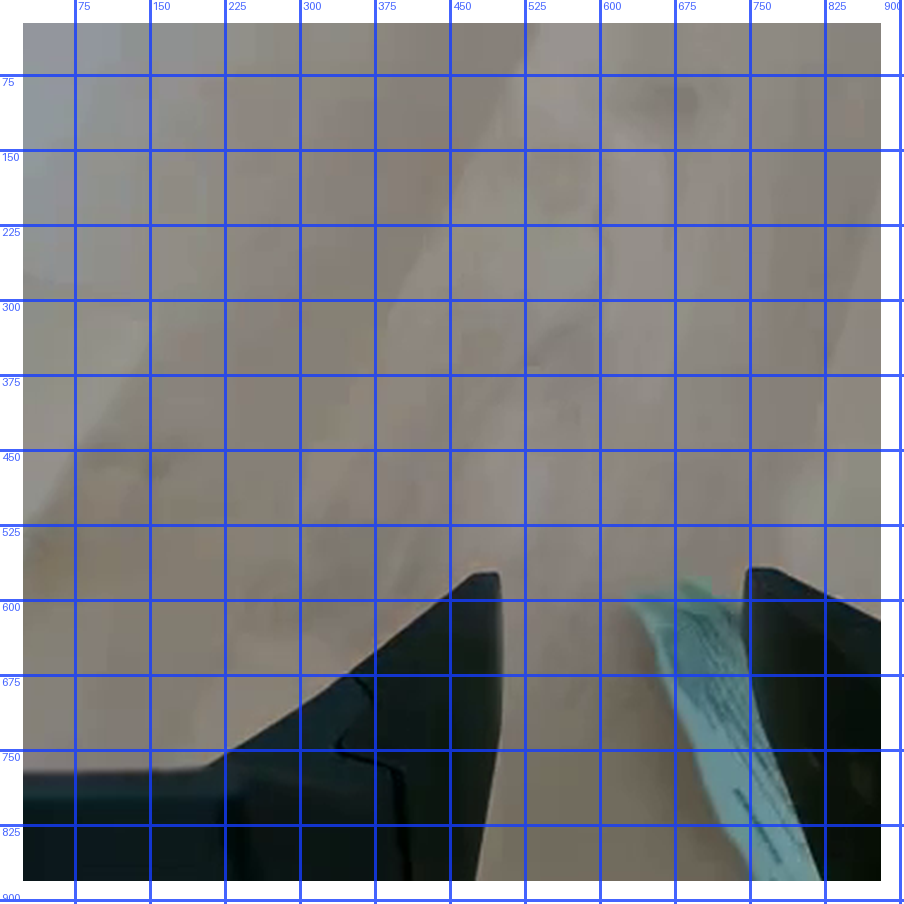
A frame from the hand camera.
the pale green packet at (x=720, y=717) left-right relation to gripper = right
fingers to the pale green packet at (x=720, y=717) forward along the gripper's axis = 0.8 inches
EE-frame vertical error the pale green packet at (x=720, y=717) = 1.4 inches down
